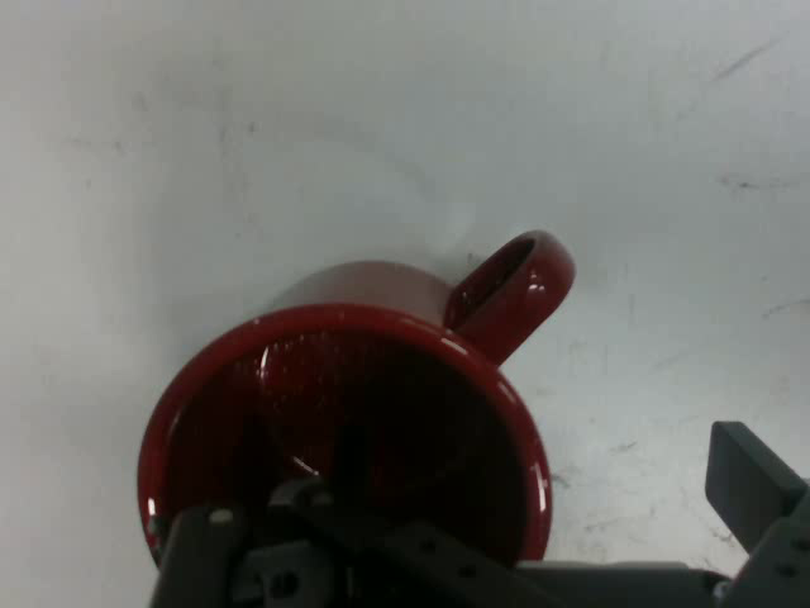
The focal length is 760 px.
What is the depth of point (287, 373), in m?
0.268
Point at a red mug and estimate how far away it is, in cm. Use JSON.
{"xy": [392, 361], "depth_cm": 26.3}
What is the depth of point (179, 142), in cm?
25.1
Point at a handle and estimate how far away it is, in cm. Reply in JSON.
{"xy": [513, 291], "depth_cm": 19.3}
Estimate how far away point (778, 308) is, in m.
0.252
